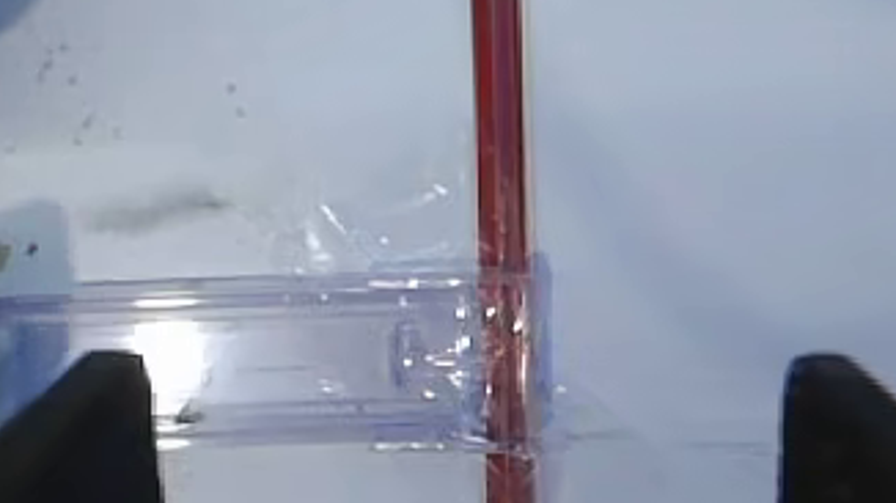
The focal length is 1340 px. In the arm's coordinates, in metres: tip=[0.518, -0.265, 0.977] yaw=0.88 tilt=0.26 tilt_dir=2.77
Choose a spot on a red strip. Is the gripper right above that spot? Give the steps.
Red strip: at (493, 17)
Where the gripper would land: (530, 141)
Error right in the image ≈ -0.009 m
Error up in the image ≈ 0.026 m
Image right, in the arm's axes = (cos(yaw), sin(yaw)) = (cos(0.88), sin(0.88)) = (0.637, 0.771)
Image up, in the arm's axes = (-sin(yaw), cos(yaw)) = (-0.771, 0.637)
Move = error right × image right + error up × image up = -0.009 × (0.637, 0.771) + 0.026 × (-0.771, 0.637) = (-0.026, 0.010) m
Goal = tip + move = (0.518, -0.265) + (-0.026, 0.010) = (0.492, -0.255) m
Length of the move = √((-0.026)² + 0.010²) = 0.028 m
Lined up (within 0.02 m)? 0.028 ≥ 0.02, so no
